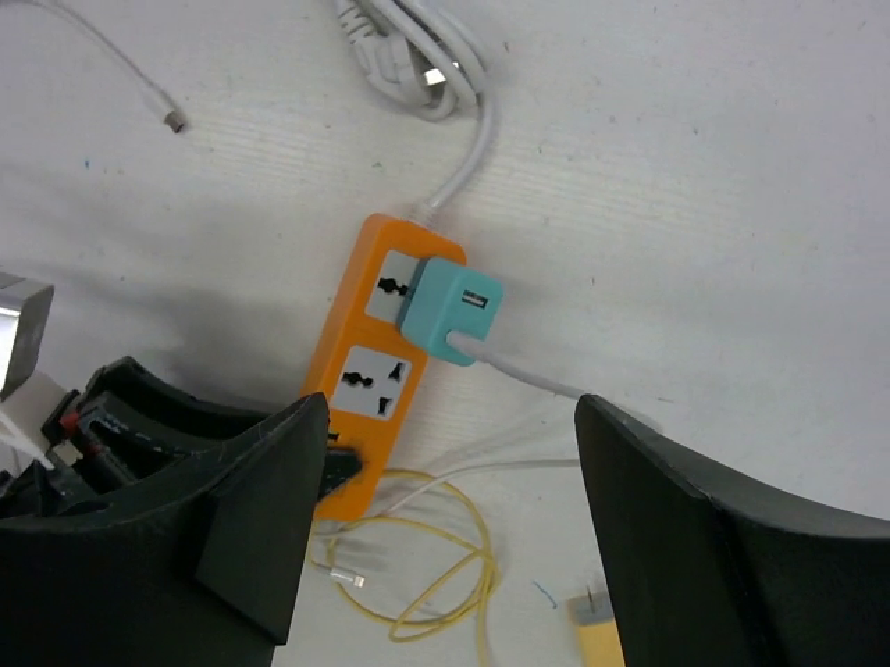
Relative to the gripper's fingertips, what are the x, y and z of the plug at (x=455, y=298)? Camera axes x right, y down, z forward; units cm. [0.1, -3.6, 7.8]
With axes x right, y down, z forward, give the vector in cm that goes from the camera to the orange power strip. [-4.4, 1.3, 26.8]
